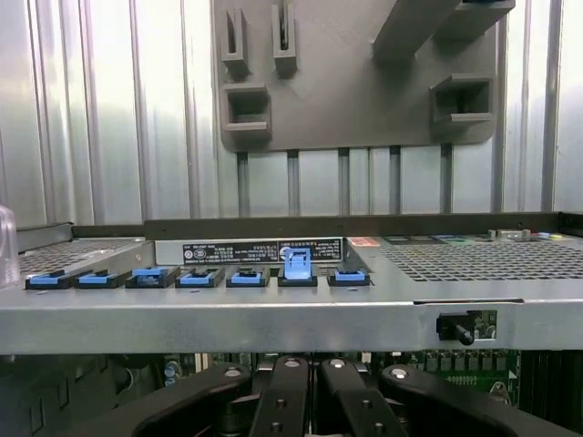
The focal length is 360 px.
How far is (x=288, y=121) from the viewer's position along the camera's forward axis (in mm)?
274

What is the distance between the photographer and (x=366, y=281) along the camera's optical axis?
0.452 feet

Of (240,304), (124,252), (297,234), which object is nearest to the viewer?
(240,304)

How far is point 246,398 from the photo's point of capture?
0.097 metres

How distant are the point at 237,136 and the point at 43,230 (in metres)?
0.154

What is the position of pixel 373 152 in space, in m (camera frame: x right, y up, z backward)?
(0.065, 0.055, -0.280)

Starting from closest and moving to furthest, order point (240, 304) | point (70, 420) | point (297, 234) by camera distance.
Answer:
point (240, 304)
point (70, 420)
point (297, 234)

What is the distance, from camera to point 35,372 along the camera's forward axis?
15.7cm

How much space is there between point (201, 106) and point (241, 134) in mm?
54

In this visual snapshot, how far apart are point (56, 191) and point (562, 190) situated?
1.311 feet

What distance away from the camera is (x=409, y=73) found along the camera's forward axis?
0.269 metres

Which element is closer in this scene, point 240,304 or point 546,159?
point 240,304

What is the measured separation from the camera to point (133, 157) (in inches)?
11.13

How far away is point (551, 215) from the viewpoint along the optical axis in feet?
0.865

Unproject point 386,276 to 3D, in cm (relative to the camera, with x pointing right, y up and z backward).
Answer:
(4.1, -2.3, -15.3)

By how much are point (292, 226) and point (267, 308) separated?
0.154m

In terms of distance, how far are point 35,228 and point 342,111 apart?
0.773 ft

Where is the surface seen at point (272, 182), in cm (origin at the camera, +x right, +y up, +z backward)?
(-1.4, 3.2, -28.3)

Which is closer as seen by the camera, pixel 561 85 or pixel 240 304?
pixel 240 304

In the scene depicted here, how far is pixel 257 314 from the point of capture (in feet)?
0.390

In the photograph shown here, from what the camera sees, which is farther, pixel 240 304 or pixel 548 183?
pixel 548 183

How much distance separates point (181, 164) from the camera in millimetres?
283

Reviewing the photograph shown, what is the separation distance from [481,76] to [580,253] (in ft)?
0.400
